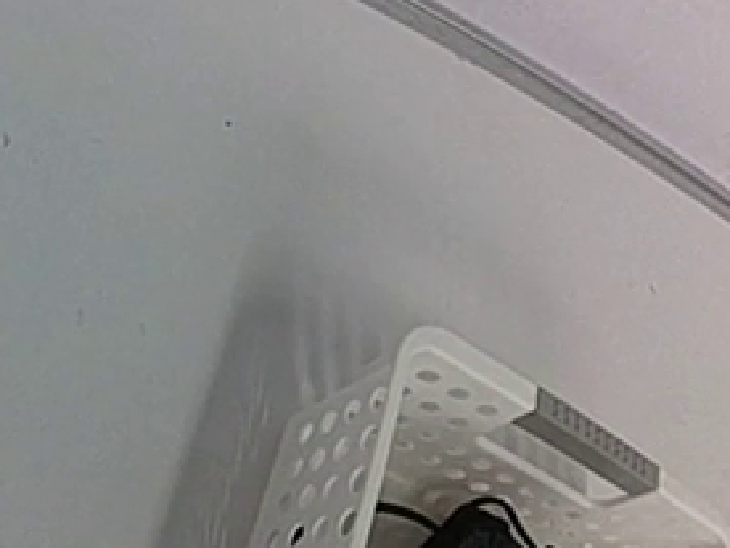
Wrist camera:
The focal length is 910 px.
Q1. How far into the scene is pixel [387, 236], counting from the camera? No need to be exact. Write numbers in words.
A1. Forty-three centimetres.

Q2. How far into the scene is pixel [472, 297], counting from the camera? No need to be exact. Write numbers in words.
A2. Forty-five centimetres.

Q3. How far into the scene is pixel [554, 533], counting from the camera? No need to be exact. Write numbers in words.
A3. Forty centimetres.

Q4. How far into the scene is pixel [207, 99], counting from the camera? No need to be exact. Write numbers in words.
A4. Forty centimetres.

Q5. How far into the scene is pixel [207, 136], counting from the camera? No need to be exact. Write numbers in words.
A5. Thirty-nine centimetres.

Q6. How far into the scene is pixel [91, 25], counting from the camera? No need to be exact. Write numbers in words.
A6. Thirty-seven centimetres.

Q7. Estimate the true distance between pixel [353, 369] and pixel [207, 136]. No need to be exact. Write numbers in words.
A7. Twelve centimetres.

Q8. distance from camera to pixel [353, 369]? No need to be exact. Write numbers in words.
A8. Thirty-nine centimetres.

